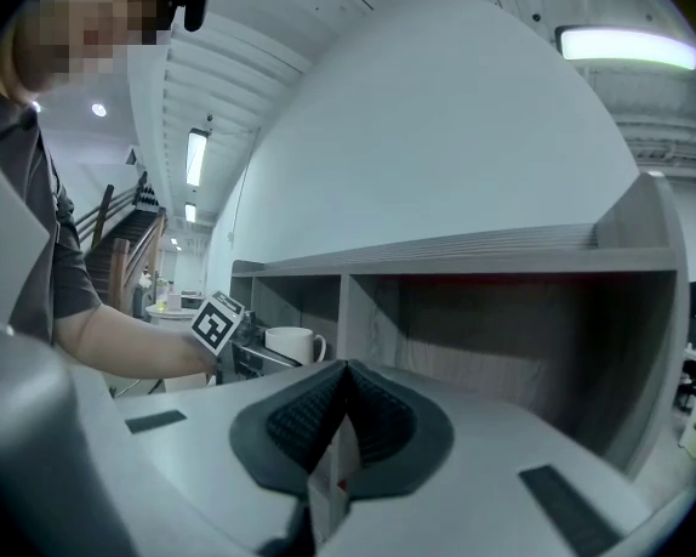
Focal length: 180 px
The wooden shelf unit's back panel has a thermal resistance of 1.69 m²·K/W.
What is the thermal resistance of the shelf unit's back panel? 1.69 m²·K/W
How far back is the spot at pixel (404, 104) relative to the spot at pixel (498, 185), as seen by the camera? About 0.117 m.
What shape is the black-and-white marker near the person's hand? Square
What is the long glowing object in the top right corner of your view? It is a ceiling light.
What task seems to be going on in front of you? Handling a mug at a shelf
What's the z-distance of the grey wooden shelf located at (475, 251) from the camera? About 0.172 m.
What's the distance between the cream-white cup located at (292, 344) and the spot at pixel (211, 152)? About 2.908 m.
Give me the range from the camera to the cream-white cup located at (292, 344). About 0.273 m.
